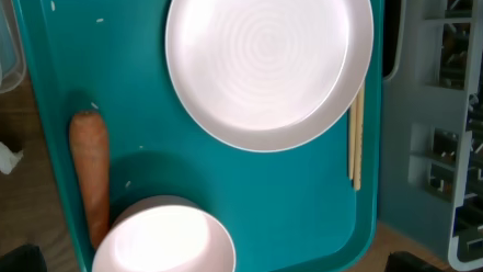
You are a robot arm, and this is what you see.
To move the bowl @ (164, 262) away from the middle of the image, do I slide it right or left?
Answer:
left
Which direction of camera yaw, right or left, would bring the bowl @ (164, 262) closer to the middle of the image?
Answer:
left
